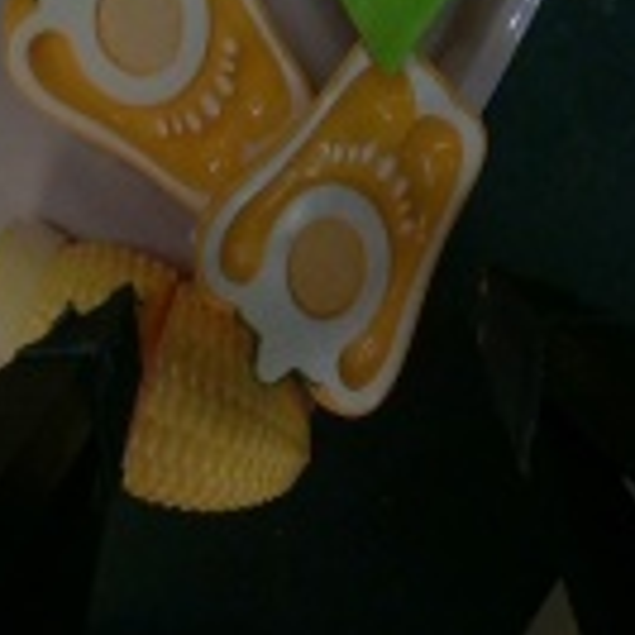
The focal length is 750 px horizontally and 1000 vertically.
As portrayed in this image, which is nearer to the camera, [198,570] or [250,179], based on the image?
[250,179]

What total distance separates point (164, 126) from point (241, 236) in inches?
0.87

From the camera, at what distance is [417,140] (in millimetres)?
146

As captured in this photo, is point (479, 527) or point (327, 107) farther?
point (479, 527)

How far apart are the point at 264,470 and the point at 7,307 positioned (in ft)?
0.198

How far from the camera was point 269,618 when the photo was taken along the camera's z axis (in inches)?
8.65

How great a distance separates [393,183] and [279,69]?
28 mm

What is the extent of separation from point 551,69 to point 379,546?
10.4 centimetres

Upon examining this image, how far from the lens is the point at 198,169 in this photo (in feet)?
0.490

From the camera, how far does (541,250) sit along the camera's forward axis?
0.586 ft

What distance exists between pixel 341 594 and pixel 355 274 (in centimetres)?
9.1

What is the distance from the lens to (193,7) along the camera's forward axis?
0.449 ft

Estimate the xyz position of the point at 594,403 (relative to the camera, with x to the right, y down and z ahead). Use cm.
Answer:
(3.9, 0.9, 10.8)

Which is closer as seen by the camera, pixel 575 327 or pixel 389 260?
pixel 575 327

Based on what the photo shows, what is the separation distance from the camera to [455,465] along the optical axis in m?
0.200

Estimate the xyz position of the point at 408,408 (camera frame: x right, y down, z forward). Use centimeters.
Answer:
(2.3, 1.7, 19.4)

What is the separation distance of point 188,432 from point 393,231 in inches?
2.00

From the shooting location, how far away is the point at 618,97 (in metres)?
0.166

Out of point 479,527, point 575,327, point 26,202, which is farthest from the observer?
point 479,527

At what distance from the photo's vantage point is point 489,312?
144 millimetres

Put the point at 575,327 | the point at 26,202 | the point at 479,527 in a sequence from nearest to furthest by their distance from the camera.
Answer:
the point at 575,327, the point at 26,202, the point at 479,527

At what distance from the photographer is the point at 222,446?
0.505 ft

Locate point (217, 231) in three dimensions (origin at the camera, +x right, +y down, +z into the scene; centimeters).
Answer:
(-2.0, -1.3, 14.9)
